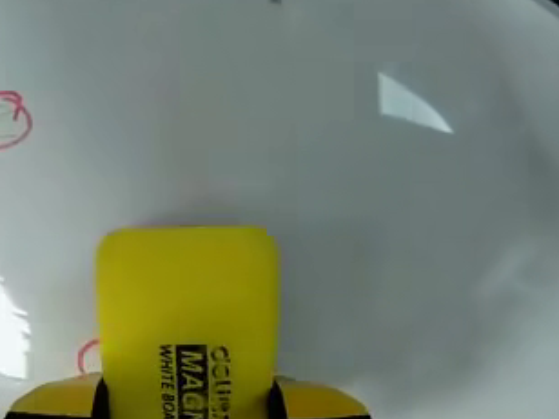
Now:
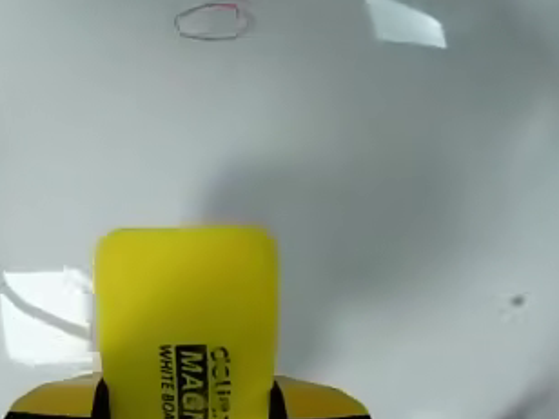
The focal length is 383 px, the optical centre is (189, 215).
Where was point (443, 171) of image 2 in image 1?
hidden
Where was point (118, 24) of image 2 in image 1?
out of view
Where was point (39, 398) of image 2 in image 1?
on the gripper
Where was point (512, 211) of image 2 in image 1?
out of view
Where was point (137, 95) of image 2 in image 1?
out of view
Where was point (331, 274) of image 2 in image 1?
out of view
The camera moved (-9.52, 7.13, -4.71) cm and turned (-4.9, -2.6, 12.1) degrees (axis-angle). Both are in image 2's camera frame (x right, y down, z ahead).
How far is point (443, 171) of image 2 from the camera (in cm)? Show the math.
Match in image 1: hidden, so can't triangulate
Depth by eye ≈ 17.5 cm
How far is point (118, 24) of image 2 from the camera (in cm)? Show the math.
Match in image 1: out of view, so can't triangulate
Depth by eye ≈ 18.1 cm
